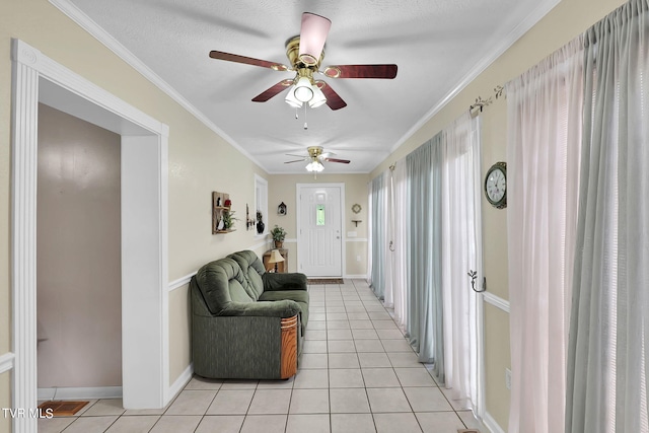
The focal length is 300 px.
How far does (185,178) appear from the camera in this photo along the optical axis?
277cm

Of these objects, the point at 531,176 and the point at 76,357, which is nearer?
the point at 531,176

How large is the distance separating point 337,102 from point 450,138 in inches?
40.8

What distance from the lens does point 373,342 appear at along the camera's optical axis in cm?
355

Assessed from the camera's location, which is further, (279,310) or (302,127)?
(302,127)

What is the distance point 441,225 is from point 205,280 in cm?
220

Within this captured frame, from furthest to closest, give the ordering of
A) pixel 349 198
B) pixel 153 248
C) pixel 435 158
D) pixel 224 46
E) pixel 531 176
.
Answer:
pixel 349 198 > pixel 435 158 > pixel 153 248 > pixel 224 46 > pixel 531 176

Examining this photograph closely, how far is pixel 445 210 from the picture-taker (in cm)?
261

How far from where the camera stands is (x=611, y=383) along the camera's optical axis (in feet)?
3.61

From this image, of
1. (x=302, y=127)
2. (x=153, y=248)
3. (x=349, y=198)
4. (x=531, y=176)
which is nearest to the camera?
(x=531, y=176)

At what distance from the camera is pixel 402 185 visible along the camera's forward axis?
396cm

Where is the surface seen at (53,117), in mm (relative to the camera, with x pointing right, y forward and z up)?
(-2246, 2484, 823)

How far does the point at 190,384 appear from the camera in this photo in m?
2.71

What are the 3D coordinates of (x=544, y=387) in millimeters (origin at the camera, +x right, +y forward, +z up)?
(1088, 1487, -850)

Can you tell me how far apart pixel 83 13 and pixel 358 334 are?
3782mm

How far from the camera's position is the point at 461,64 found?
210 centimetres

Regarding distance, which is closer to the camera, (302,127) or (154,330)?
(154,330)

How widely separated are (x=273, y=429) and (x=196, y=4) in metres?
2.65

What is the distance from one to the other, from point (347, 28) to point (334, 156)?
141 inches

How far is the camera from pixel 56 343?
2.51 meters

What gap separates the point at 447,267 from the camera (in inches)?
103

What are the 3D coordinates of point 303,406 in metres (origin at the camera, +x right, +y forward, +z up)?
(-0.17, 2.38, -1.51)

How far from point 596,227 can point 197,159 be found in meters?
3.06
